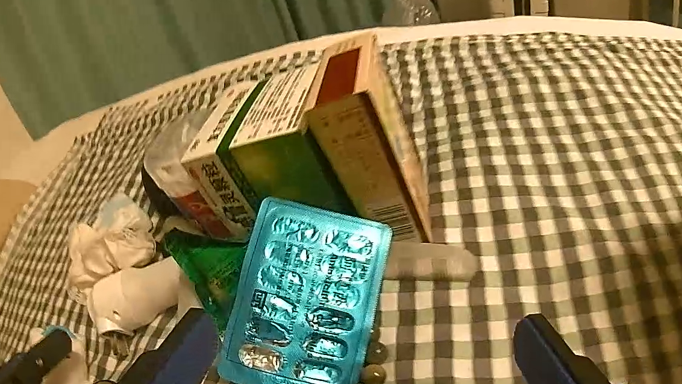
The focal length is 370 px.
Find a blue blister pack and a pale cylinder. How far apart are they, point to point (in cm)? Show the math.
Blue blister pack: pixel (308, 302), depth ≈ 16.9 cm
Pale cylinder: pixel (431, 264), depth ≈ 20.0 cm
Difference across the image ≈ 6.4 cm
Depth difference = 20.0 − 16.9 = 3.1 cm
Total distance = √(difference across the image² + depth difference²) = √(6.4² + 3.1²) = 7.1 cm
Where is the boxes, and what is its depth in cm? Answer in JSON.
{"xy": [308, 140], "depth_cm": 16.4}
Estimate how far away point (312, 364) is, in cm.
16.1
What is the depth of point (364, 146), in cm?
16.3
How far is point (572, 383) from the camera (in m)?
0.069
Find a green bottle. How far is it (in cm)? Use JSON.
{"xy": [206, 269], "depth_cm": 18.5}
